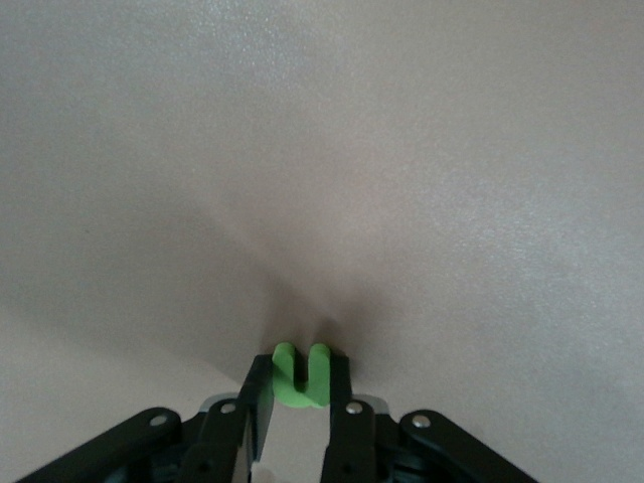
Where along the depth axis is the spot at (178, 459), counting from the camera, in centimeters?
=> 10.6 centimeters
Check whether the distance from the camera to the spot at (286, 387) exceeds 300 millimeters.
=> No
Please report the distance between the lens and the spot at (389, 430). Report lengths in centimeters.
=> 11.5 centimeters
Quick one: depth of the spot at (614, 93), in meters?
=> 0.130 meters
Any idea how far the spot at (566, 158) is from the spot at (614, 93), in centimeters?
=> 2.5 centimeters
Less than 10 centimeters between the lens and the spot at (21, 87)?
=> No
